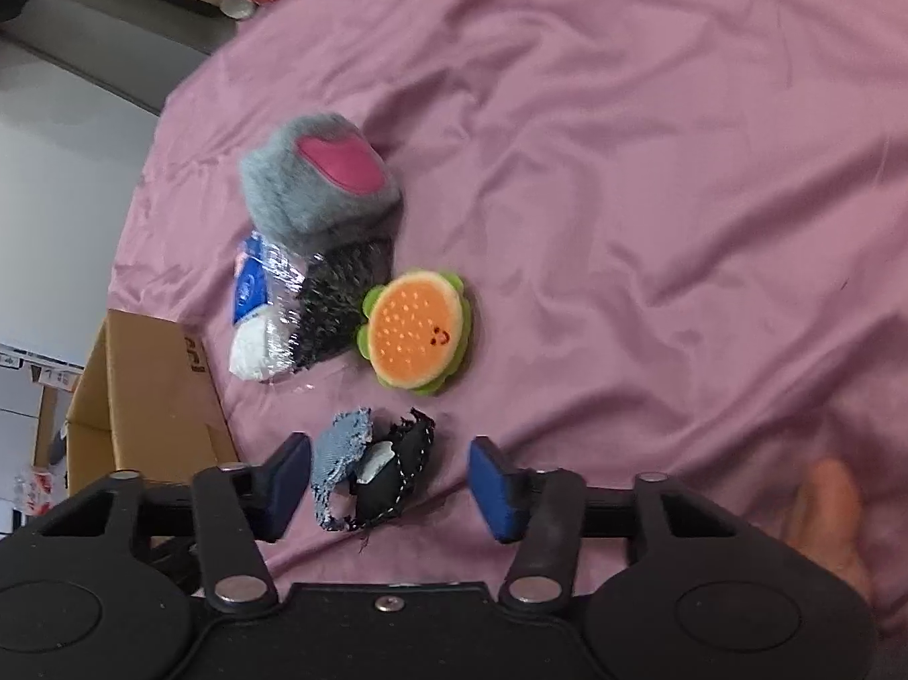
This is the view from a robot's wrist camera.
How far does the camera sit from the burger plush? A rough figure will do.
9 inches

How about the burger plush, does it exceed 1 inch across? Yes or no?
yes

